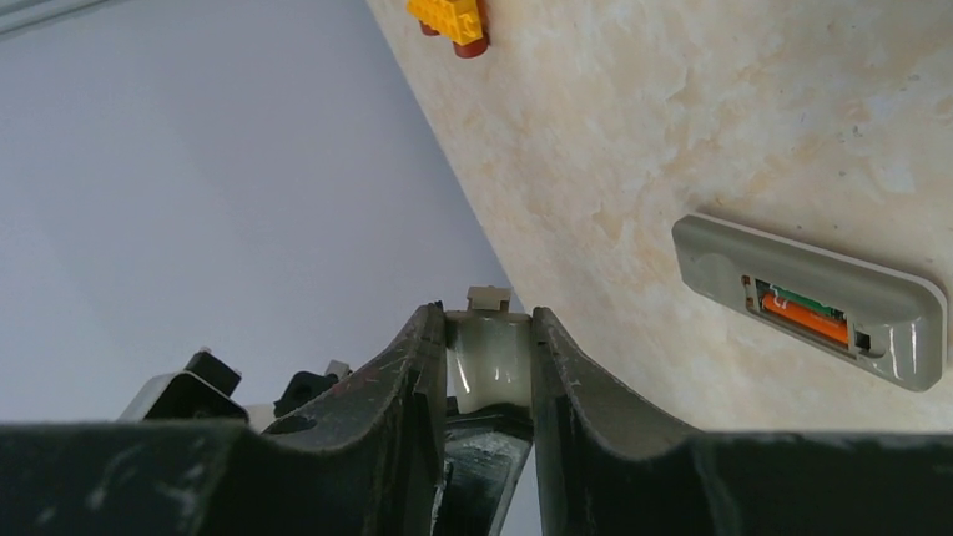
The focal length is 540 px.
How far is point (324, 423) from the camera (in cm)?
7.0
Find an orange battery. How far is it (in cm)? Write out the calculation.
Location: (796, 312)
Opposite edges: (762, 298), (847, 334)
Apparent size = √((847 − 762)² + (334 − 298)²) = 92 px
Real size ≈ 3.9 cm
Distance from the camera = focal length × real size ÷ apparent size = 540 × 3.9 ÷ 92 = 22.9 cm
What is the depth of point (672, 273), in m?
0.354
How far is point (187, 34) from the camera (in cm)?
66.1
